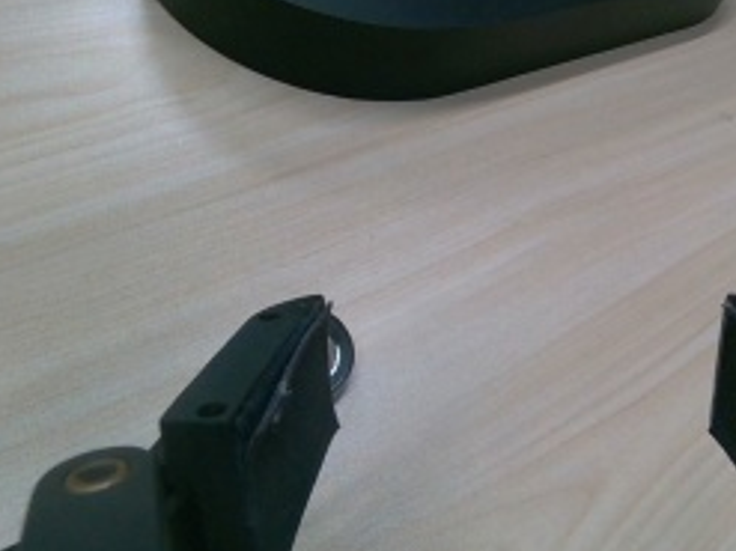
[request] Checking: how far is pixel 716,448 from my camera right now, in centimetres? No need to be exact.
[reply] Approx. 17cm
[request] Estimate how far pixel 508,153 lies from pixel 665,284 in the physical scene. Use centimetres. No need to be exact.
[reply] Approx. 7cm
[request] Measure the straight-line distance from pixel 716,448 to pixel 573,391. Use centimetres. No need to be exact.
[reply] Approx. 4cm
